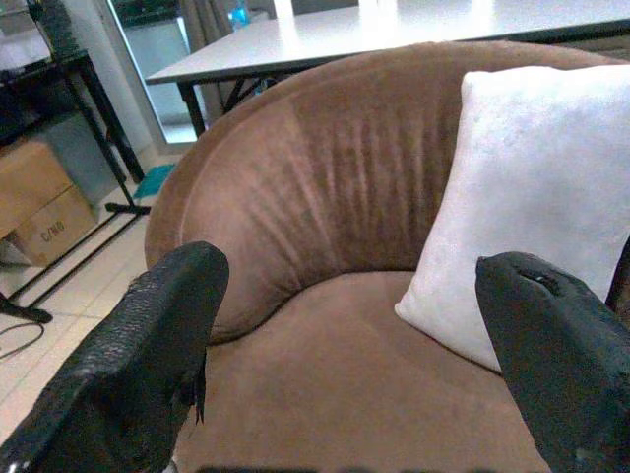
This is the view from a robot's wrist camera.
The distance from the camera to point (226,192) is 64.3 cm.
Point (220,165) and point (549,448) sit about 63.0 cm from each other.
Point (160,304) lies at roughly 6.8 cm from the camera.
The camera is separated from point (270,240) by 68.6 cm.
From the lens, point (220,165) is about 65.0 cm away.
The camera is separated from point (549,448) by 7.3 cm.
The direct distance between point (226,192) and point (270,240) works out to 10.9 cm.
